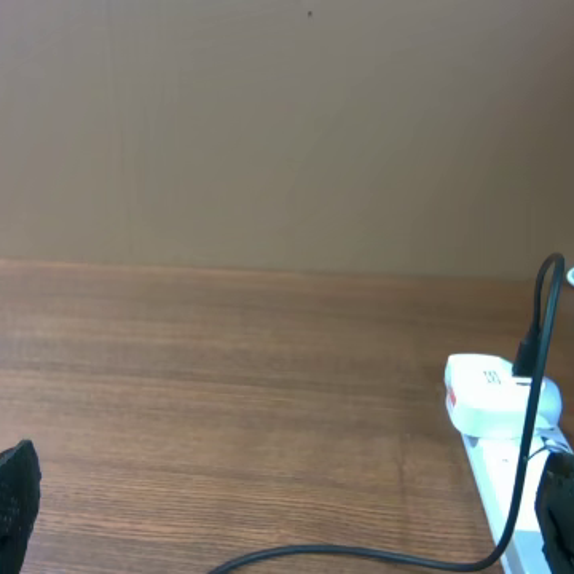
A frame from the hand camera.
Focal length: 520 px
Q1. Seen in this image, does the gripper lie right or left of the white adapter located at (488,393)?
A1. left

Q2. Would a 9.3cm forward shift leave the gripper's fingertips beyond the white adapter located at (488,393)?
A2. nope

